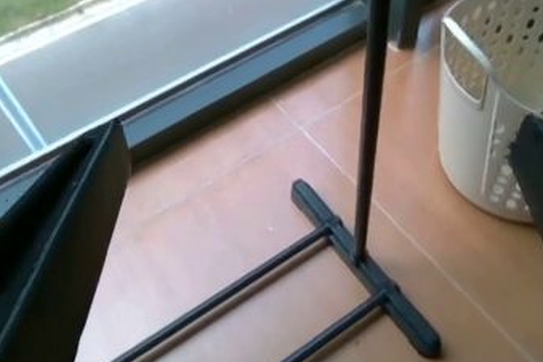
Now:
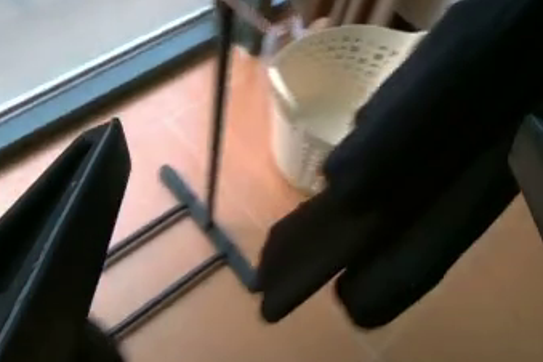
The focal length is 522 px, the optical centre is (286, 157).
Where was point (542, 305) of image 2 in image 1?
out of view
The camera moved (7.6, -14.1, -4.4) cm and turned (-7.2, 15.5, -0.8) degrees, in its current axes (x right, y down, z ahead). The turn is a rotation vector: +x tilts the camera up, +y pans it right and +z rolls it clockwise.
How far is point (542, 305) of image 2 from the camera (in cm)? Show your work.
Match in image 1: out of view, so can't triangulate
Depth ≈ 131.6 cm
